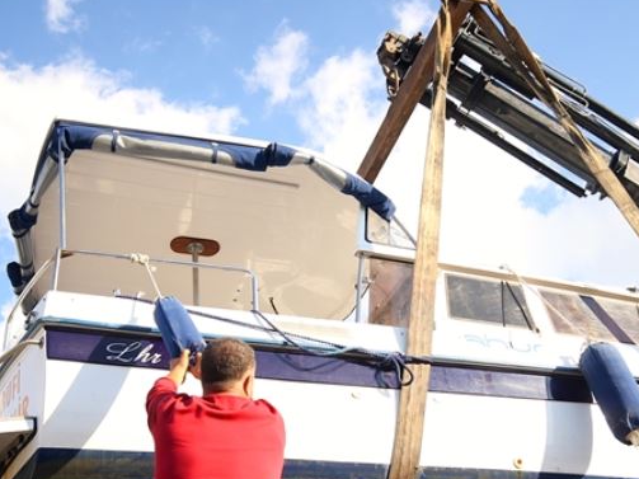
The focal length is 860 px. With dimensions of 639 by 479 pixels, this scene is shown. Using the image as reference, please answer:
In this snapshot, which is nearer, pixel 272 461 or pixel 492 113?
pixel 272 461

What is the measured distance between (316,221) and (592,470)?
9.42 feet

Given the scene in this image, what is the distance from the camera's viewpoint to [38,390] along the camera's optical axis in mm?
4980

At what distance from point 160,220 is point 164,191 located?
1.25 ft

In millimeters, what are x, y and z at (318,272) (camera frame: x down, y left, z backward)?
(306, 20, -7684)

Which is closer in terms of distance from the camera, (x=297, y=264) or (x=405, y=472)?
(x=405, y=472)

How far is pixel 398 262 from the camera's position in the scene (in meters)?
7.00

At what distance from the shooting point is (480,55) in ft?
31.9

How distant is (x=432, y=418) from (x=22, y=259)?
3.60m

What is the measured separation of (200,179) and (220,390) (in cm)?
353

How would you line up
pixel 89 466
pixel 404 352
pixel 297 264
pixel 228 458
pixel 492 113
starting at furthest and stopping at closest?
pixel 492 113 → pixel 297 264 → pixel 404 352 → pixel 89 466 → pixel 228 458

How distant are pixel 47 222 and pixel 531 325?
154 inches

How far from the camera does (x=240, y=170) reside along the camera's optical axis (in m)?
6.37

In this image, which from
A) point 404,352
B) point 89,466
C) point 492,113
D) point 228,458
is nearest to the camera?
point 228,458

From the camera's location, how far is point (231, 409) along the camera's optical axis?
3.03 meters

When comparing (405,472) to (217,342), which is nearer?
(217,342)

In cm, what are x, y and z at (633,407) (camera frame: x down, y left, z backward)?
(115, -214, -583)

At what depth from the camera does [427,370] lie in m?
5.85

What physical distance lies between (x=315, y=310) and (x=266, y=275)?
2.68ft

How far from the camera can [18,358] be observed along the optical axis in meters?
5.45

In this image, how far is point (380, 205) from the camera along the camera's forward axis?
6.84m

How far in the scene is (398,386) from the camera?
18.8 ft

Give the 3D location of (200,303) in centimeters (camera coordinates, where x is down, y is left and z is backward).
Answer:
(60, 111, -794)
